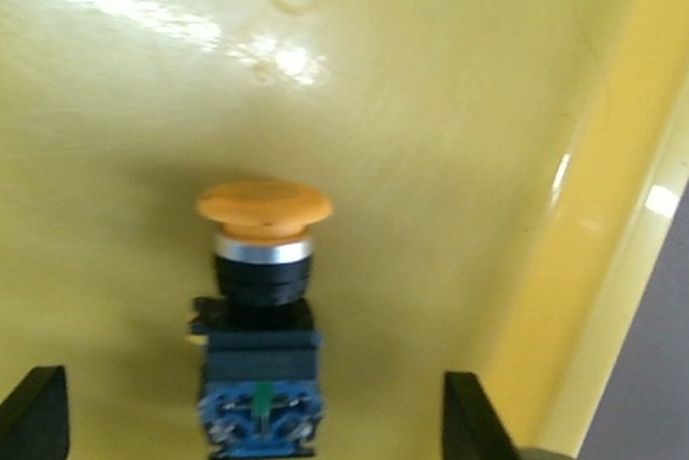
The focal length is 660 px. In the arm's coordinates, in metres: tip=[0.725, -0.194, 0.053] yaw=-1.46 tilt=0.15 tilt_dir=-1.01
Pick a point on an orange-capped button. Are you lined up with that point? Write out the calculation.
Orange-capped button: pixel (262, 326)
Going straight down, the gripper lands at: (254, 357)
Offset right in the image ≈ 0.003 m
Offset up in the image ≈ 0.008 m
Image right, in the arm's axes = (cos(yaw), sin(yaw)) = (cos(-1.46), sin(-1.46)) = (0.111, -0.994)
Image up, in the arm's axes = (-sin(yaw), cos(yaw)) = (0.994, 0.111)
Move = offset right · image right + offset up · image up = 0.003 · (0.111, -0.994) + 0.008 · (0.994, 0.111) = (0.008, -0.002) m
Target = tip + move = (0.725, -0.194) + (0.008, -0.002) = (0.733, -0.196) m
Distance to move = √(0.008² + (-0.002)²) = 0.008 m
Lined up (within 0.02 m)? 0.008 < 0.02, so yes
